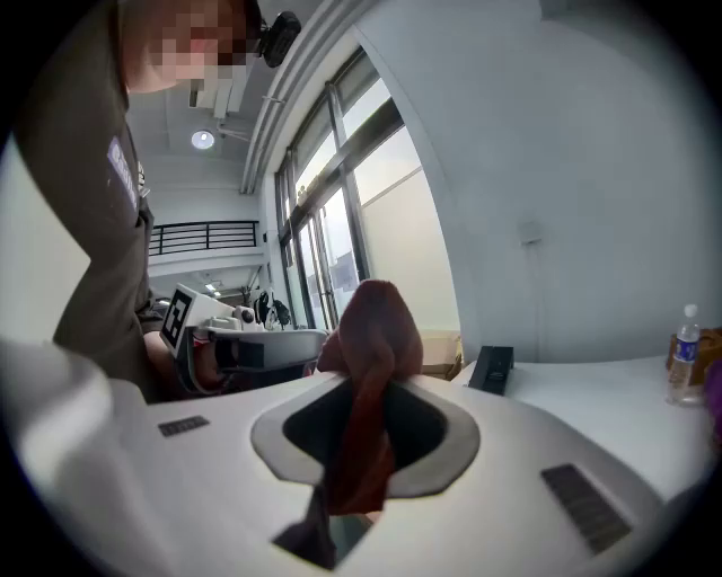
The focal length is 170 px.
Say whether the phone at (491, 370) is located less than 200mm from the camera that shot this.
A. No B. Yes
A

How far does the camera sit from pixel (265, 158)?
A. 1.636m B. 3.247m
B

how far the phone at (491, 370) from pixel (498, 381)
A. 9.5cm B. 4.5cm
B

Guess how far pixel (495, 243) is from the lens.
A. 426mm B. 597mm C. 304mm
B

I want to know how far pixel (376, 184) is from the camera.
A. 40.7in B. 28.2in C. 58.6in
C

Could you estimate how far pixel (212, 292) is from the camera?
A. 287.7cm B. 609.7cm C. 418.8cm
C

